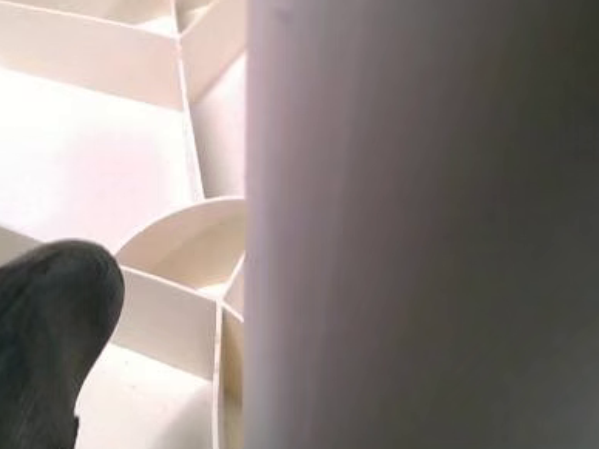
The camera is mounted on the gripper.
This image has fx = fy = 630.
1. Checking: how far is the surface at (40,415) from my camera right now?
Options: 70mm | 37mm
70mm
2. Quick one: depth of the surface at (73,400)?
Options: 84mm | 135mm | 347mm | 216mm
84mm
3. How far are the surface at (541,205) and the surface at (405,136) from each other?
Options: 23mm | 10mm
10mm
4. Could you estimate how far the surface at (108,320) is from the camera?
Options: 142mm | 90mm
90mm
